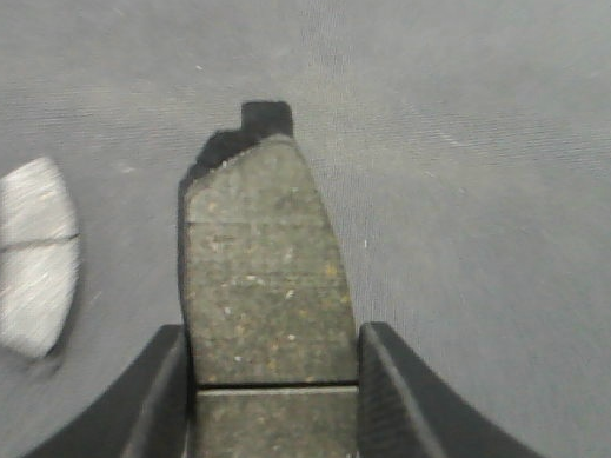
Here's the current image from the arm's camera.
Depth to the spot at pixel (40, 442), please.
Around 26.8 cm.

Depth to the spot at pixel (5, 144), please.
Around 31.5 cm.

Depth to the spot at pixel (523, 280), please.
Around 36.4 cm.

Depth to the spot at pixel (6, 112), please.
Around 32.2 cm.

Depth to the spot at pixel (449, 294), please.
Around 34.8 cm.

Depth to the spot at pixel (206, 290), please.
Around 12.5 cm.

is the spot at pixel (358, 374) closer than 5 cm to the camera
Return a boolean.
False

